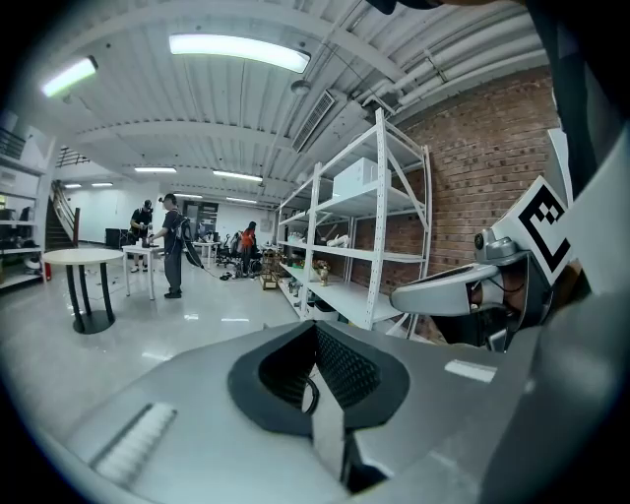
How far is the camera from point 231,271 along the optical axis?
396.8 centimetres

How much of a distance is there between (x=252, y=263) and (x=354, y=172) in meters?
3.705

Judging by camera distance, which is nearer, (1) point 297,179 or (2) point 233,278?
(1) point 297,179

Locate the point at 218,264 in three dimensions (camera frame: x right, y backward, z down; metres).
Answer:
(-3.310, -4.597, 0.516)

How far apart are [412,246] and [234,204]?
5874 millimetres

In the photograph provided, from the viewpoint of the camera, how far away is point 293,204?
3.063m

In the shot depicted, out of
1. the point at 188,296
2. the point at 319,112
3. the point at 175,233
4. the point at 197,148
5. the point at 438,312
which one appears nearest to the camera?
the point at 438,312

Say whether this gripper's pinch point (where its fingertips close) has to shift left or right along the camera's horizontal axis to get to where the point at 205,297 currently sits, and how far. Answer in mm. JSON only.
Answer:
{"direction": "left", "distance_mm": 1792}

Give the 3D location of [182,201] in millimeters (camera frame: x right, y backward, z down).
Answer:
(-5437, -4816, -1985)

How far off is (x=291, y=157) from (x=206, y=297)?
3.262 m

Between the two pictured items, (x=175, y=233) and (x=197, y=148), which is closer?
(x=175, y=233)

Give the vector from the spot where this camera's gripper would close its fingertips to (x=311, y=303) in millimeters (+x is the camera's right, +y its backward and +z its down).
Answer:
(-41, -1482, 549)

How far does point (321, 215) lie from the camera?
72.46 inches

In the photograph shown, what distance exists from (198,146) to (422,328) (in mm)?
4649

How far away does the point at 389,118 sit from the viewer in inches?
49.51

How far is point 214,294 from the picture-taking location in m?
2.250

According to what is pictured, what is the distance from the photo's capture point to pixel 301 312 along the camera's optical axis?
1.712 metres

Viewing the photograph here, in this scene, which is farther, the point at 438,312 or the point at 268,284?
the point at 268,284

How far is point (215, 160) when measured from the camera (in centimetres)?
301.7

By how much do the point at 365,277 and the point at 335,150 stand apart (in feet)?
6.483

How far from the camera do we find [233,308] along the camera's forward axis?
193.6cm

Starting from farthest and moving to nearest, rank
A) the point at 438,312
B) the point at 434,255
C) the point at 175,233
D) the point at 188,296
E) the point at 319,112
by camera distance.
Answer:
the point at 188,296
the point at 175,233
the point at 319,112
the point at 434,255
the point at 438,312

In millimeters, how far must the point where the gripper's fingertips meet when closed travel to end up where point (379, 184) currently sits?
863

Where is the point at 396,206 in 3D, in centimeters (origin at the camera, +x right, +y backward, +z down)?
(69.6, -115.5, -36.8)

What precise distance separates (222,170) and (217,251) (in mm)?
3105

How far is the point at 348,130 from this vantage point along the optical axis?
162.2cm

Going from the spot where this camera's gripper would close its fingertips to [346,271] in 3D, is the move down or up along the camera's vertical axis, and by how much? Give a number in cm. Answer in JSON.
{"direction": "down", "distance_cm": 23.4}
